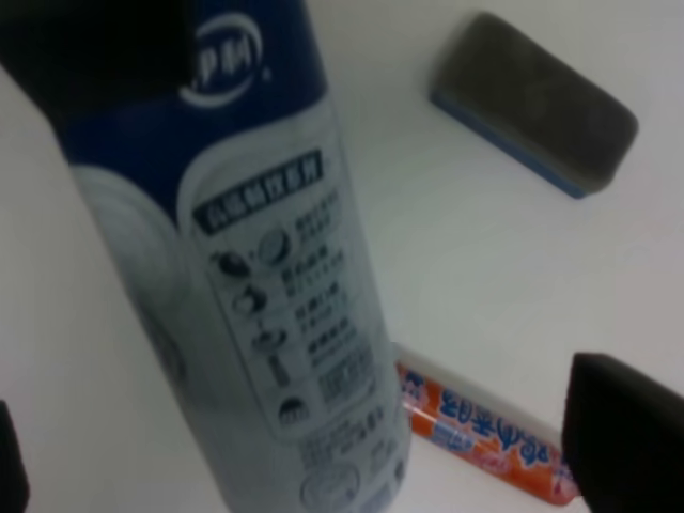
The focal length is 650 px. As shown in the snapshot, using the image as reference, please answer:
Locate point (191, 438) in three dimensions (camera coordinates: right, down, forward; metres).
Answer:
(-0.081, 0.087, 0.340)

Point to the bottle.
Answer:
[268,268]

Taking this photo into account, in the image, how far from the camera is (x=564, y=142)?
0.37 metres

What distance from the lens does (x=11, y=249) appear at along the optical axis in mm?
343

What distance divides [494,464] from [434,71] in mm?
223

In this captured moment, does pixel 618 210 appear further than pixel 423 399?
Yes

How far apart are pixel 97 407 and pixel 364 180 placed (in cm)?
18.6

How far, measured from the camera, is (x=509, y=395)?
36.3cm

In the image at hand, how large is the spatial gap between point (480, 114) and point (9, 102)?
0.26 m

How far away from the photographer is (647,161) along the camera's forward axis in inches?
15.62

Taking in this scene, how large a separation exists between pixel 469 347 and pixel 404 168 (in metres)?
0.11

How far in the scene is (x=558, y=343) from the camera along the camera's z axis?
0.37 metres

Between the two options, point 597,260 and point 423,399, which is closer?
point 423,399

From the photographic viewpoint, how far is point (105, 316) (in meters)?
0.34

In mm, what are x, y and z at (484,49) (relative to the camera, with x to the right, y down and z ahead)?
(76, -122, 367)

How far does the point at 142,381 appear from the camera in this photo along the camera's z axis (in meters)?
0.34

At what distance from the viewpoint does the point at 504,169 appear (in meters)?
0.39
